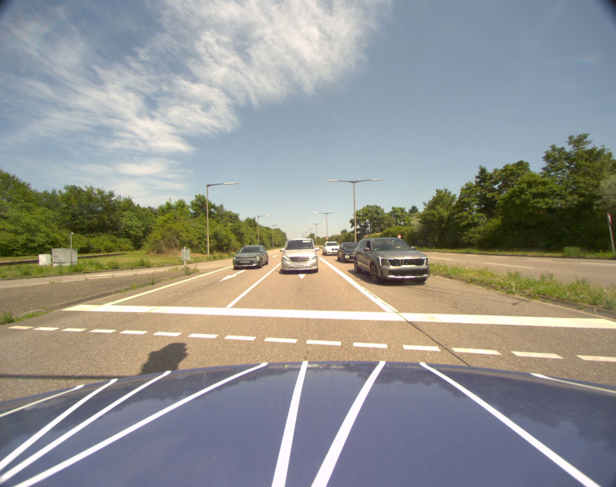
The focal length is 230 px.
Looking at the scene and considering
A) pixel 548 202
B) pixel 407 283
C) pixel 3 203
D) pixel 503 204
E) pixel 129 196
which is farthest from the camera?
pixel 129 196

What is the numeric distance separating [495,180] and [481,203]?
2.87 meters

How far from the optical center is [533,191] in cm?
2039

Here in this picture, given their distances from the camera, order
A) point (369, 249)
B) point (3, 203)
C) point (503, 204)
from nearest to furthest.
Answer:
point (369, 249) → point (503, 204) → point (3, 203)

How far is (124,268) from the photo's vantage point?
662 inches

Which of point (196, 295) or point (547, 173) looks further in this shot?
point (547, 173)

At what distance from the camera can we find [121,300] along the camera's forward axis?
7.37m

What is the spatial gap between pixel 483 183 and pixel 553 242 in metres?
12.8

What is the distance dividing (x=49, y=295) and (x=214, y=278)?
229 inches

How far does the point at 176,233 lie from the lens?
103ft

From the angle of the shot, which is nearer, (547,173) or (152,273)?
(152,273)

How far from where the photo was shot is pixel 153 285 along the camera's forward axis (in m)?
9.63

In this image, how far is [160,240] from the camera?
97.4ft

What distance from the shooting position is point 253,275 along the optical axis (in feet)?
41.0

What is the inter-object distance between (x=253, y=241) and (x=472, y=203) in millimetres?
43522

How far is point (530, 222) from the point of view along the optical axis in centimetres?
2102

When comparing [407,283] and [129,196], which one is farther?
[129,196]

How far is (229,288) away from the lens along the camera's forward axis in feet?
29.0

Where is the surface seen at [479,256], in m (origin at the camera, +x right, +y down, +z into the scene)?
(15.19, 1.15, 20.39)

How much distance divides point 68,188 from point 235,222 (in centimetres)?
3238

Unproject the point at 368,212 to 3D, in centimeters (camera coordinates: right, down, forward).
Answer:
(1850, -941, 7109)

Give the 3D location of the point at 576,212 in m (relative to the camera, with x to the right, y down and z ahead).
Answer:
(22.40, -2.54, 19.38)

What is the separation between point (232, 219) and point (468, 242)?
41762 millimetres
